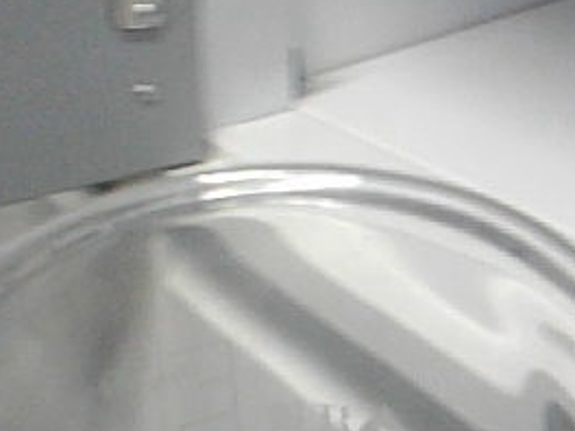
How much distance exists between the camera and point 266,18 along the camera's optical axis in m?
0.527

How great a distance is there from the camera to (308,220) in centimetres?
12.0

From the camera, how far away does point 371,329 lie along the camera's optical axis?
0.225 meters

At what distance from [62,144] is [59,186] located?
19mm

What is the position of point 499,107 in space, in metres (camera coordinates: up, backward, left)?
(0.055, -0.562, -0.109)

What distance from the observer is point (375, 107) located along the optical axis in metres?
0.564

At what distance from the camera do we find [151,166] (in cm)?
50.7

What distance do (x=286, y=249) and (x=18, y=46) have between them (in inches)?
13.91

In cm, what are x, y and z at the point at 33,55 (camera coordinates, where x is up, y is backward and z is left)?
(6.6, -45.1, 10.5)

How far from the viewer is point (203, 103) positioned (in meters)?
0.511

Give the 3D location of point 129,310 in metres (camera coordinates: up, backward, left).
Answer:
(-0.010, -0.118, 0.017)

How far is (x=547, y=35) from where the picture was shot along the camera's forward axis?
657mm

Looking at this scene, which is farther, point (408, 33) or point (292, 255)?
point (408, 33)

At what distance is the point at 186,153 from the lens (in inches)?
20.28

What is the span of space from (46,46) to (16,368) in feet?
1.192

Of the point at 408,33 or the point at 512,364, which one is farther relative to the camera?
the point at 408,33

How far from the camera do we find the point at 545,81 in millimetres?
594

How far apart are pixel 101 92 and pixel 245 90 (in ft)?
0.281

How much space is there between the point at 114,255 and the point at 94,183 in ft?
1.264
